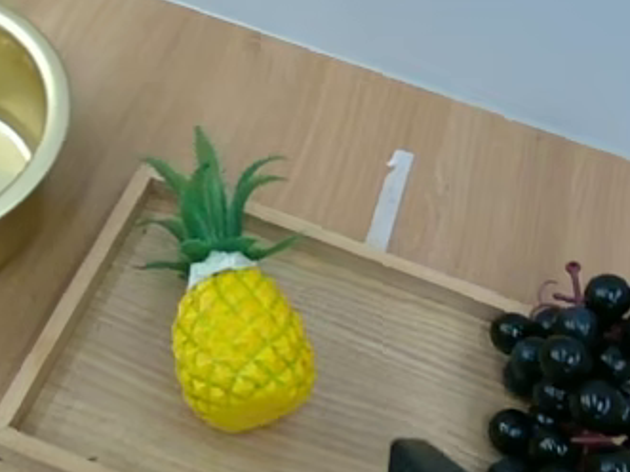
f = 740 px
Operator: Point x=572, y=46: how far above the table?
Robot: 6.2 centimeters
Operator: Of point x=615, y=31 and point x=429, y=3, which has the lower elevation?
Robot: point x=429, y=3
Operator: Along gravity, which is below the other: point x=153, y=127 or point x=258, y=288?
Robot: point x=153, y=127
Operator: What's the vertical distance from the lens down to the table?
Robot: 33.1 centimeters
